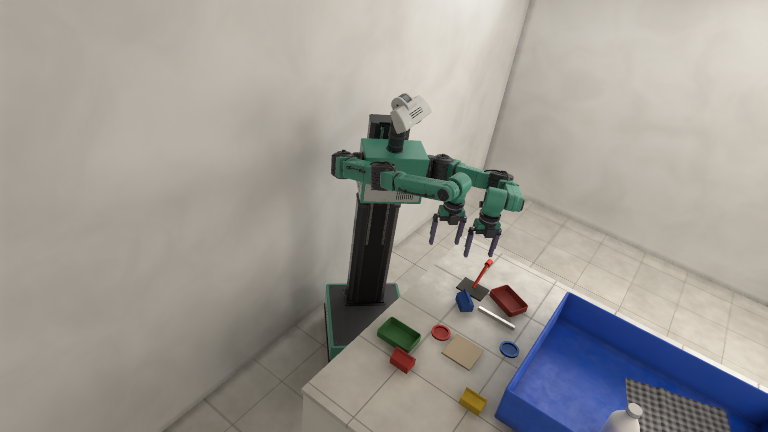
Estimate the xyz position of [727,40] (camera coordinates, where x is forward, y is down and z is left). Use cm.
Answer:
(288.6, -102.5, -200.6)

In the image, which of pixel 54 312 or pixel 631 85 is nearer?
pixel 54 312

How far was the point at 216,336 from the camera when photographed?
7.117 feet

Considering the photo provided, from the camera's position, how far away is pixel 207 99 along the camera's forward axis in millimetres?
1582

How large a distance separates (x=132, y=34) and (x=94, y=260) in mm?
680

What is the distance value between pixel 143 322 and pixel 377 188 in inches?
38.25

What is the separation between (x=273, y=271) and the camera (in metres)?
2.31

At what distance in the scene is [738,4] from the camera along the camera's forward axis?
2790 mm

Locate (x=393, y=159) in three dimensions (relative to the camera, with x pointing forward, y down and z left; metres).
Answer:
(1.866, -0.213, -0.036)

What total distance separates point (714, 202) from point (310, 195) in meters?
2.72

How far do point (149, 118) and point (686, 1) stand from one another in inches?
119.95

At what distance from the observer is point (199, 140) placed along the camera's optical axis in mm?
1627

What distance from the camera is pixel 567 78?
3.51 metres

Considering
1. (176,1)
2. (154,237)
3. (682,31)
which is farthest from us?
(682,31)

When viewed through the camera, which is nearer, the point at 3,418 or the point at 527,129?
the point at 3,418

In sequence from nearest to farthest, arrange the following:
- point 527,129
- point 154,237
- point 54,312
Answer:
point 54,312 → point 154,237 → point 527,129

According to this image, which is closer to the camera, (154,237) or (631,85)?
(154,237)

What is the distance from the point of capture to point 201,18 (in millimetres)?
1441

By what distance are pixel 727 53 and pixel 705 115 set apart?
1.244ft

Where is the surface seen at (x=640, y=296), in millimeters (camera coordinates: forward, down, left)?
(3277, 534, -1701)

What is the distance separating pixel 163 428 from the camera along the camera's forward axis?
7.038ft

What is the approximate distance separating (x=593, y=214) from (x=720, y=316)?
106.2 centimetres

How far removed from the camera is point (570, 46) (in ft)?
11.18
